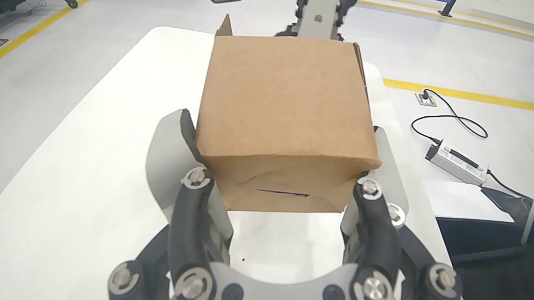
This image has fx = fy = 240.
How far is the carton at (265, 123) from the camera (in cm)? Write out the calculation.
Real size ≈ 7.7 cm
Edge pixels: (197, 122), (372, 126)
Size in the image = √((372 − 197)² + (126 − 122)²) = 175 px
Depth = focal length × real size / size in the image = 240 × 7.7 / 175 = 10.6 cm
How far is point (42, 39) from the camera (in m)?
1.541
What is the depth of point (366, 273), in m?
0.062
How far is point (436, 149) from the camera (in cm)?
120.3
